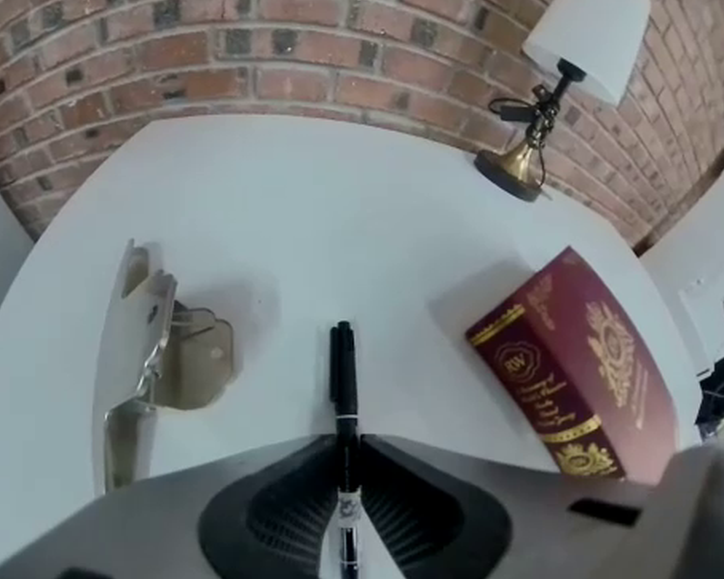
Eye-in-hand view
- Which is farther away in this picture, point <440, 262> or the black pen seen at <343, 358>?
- point <440, 262>
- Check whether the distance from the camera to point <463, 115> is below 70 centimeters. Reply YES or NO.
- YES
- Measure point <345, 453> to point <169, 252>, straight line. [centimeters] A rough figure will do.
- 17 centimeters
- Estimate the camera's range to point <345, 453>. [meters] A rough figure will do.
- 0.10 meters
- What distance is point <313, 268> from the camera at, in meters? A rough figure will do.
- 0.16 meters
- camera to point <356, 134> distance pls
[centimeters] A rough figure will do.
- 34 centimeters
